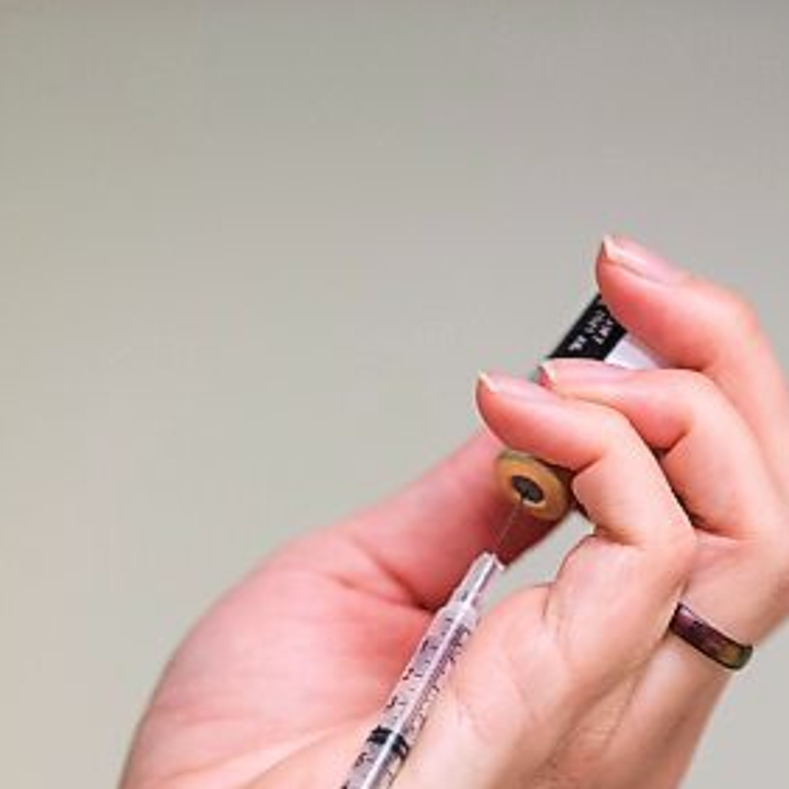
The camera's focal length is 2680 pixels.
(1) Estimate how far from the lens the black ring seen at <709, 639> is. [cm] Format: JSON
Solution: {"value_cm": 43.8}
